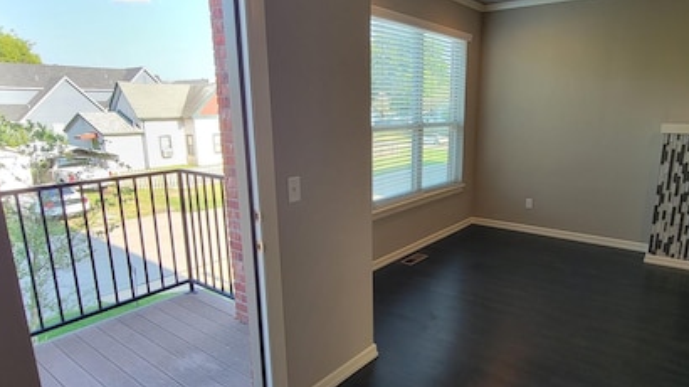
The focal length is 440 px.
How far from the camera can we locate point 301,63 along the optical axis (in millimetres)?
1996

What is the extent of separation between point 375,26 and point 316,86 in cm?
180

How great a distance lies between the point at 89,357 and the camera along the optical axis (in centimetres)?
273

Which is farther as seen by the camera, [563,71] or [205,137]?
[563,71]

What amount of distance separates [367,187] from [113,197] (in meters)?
1.96

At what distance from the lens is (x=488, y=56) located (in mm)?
5067

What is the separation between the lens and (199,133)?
3203 mm

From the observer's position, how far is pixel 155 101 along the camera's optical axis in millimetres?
2908

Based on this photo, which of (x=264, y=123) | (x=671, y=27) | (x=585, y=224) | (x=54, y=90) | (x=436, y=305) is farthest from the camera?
(x=585, y=224)

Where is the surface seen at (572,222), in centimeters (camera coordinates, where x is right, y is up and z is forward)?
(259, -34, 473)

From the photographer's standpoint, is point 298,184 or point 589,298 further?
point 589,298

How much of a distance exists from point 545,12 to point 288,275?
4.20 meters

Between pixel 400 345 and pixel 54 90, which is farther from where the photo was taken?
pixel 400 345

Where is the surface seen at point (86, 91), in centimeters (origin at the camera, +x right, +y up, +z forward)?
(-138, 55, 249)

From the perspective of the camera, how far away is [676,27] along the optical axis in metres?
3.88

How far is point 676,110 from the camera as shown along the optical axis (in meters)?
3.97

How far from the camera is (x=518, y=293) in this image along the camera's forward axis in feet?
11.3

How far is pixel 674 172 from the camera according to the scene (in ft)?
12.4

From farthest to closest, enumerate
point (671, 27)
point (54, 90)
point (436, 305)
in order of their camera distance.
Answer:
point (671, 27)
point (436, 305)
point (54, 90)

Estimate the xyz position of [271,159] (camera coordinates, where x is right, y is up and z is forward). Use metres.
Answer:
(-0.31, 0.15, 1.92)

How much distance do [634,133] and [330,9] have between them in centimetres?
369

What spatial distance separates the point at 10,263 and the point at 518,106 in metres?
4.88

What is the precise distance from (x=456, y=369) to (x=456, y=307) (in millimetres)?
806
